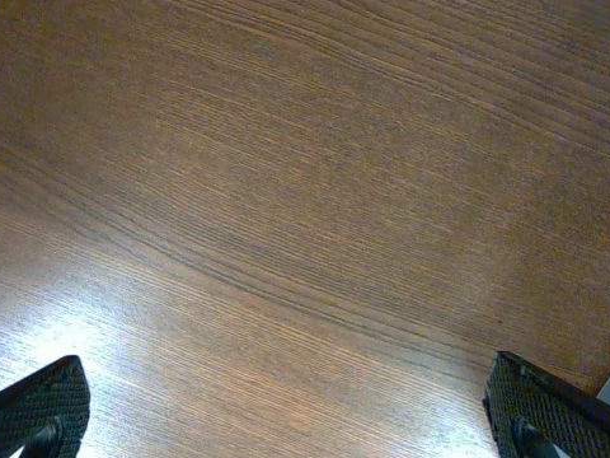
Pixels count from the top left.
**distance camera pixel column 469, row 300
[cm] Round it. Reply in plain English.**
In this image, the depth of pixel column 469, row 300 is roughly 28 centimeters.

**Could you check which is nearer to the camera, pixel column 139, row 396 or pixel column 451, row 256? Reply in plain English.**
In this photo, of pixel column 139, row 396 and pixel column 451, row 256, the one closer to the camera is pixel column 451, row 256.

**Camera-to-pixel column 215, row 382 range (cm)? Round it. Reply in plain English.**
Pixel column 215, row 382 lies at roughly 31 centimeters from the camera.

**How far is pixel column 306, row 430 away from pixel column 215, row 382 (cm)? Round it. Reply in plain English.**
The actual distance between pixel column 306, row 430 and pixel column 215, row 382 is close to 8 centimeters.

